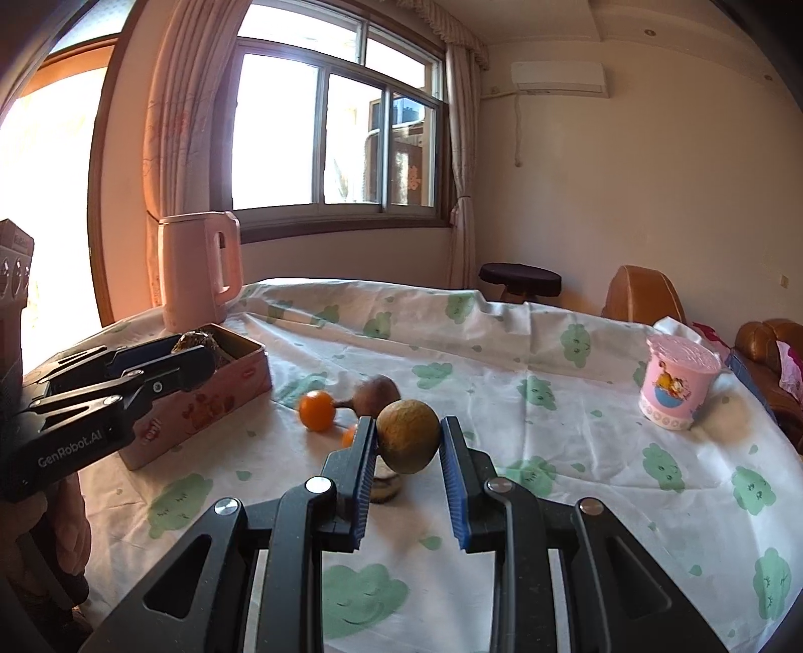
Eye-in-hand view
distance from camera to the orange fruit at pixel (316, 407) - 10 inches
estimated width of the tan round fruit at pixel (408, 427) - 1 inch
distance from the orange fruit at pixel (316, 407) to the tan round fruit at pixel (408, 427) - 7 inches
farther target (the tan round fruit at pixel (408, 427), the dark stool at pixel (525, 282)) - the dark stool
